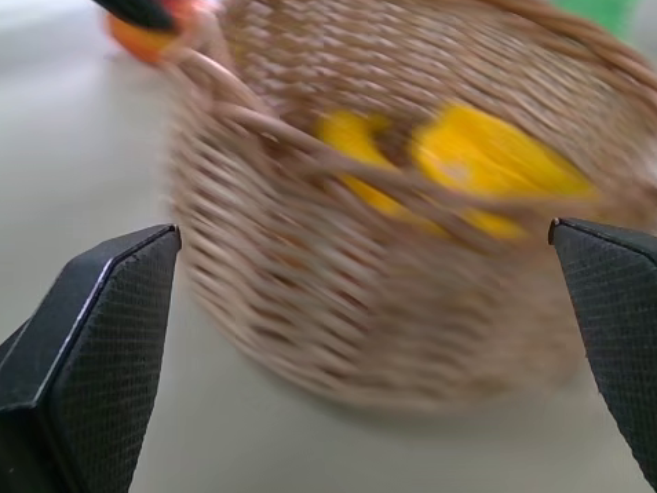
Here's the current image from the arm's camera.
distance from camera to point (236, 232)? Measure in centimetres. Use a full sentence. Measured from the camera, point (236, 232) is 17.7 centimetres away.
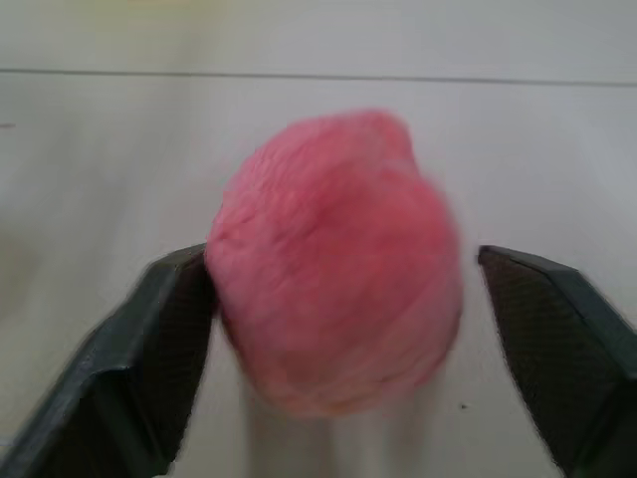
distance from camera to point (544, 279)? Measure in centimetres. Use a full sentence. Measured from the camera, point (544, 279) is 7.3 centimetres away.
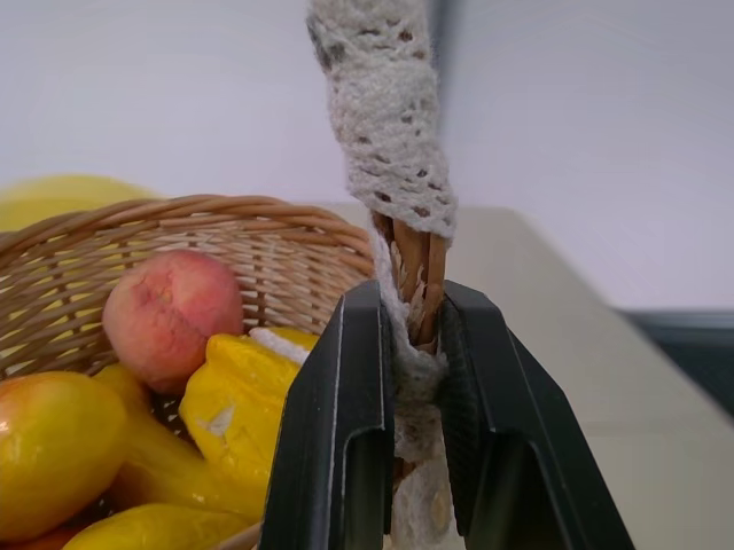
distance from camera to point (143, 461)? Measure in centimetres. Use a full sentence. Measured from the camera, point (143, 461) is 17.1 centimetres away.
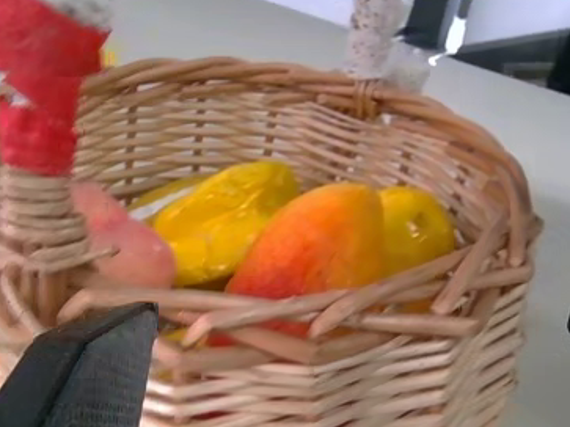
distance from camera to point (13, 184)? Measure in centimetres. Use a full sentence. Measured from the camera, point (13, 184) is 12.9 centimetres away.
